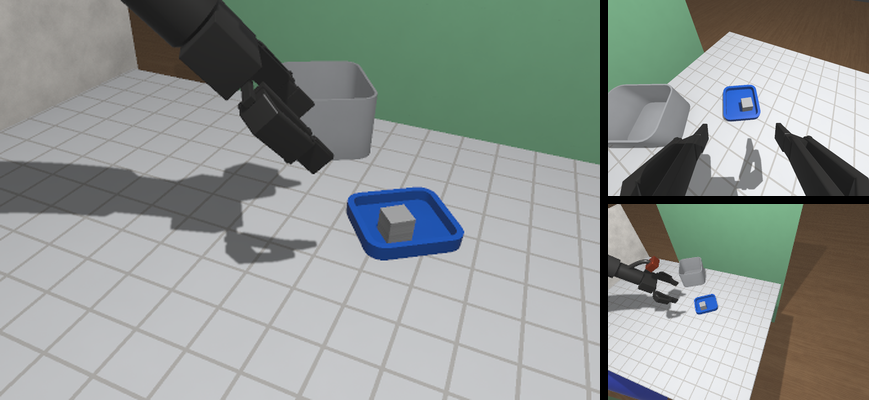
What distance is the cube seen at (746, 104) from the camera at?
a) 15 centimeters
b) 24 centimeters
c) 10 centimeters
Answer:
b) 24 centimeters
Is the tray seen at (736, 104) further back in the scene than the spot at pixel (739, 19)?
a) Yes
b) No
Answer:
b) No
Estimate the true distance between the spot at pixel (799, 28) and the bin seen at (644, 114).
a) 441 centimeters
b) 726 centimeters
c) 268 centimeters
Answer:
c) 268 centimeters
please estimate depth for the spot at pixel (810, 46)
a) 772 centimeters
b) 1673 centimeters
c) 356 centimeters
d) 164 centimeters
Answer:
d) 164 centimeters
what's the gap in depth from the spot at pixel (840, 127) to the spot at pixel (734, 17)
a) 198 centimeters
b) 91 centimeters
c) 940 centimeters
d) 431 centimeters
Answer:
a) 198 centimeters
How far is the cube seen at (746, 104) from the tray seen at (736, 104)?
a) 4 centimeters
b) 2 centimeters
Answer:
a) 4 centimeters
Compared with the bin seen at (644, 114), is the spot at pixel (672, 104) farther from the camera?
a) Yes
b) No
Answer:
b) No
